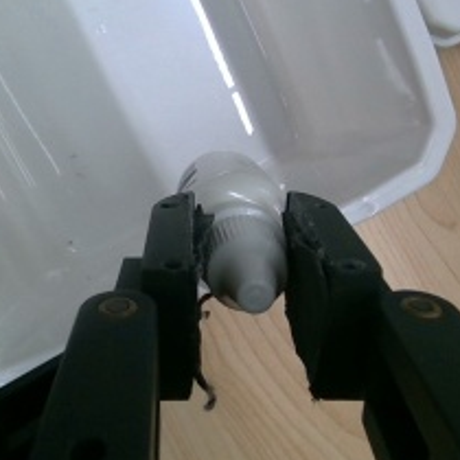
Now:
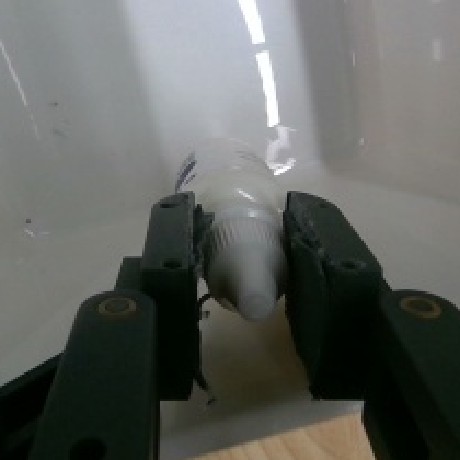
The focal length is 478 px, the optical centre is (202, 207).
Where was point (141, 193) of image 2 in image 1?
[145, 207]
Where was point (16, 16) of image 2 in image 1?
[38, 103]
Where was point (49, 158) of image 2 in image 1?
[77, 194]
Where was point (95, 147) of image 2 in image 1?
[107, 180]
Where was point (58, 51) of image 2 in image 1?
[70, 120]
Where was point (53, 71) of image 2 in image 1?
[69, 133]
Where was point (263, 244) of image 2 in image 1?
moved
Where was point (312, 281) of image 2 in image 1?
on the gripper
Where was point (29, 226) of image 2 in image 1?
[72, 246]
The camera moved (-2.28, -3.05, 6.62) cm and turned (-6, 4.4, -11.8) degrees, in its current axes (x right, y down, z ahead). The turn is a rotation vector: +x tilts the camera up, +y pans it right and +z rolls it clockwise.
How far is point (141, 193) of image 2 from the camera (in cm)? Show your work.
Match in image 1: (145, 207)
Lens distortion: small
Without the rotation = (145, 207) rotated by (6, -4.4, 11.8) degrees = (113, 141)
Shift in y = 141 - 193 = -52 px
Pixels from centre = 141 - 207 = -66 px
Depth = (focal length · move down - pixels from centre · move ahead) / shift = (478 · (-3.05) - (-66) · 6.62) / (-52) = (-1457.9 - (-436.92)) / (-52) = -1020.98 / (-52) = 19.6 cm
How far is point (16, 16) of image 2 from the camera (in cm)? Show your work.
Match in image 1: (38, 103)
Lens distortion: small
Without the rotation = (38, 103) rotated by (6, -4.4, 11.8) degrees = (22, 8)
Shift in y = 8 - 16 = -8 px, too small to triangulate
Estimated depth ≈ 17.2 cm
